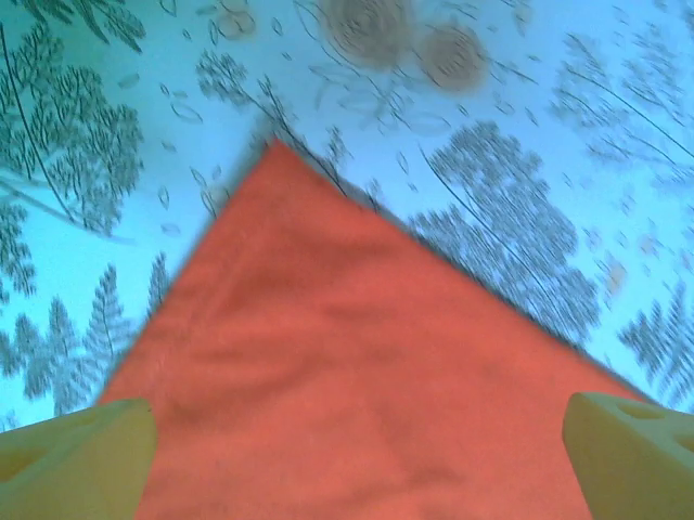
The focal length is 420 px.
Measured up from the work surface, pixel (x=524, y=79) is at zero inches.
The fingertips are three inches off the work surface.
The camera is seven inches above the work surface.
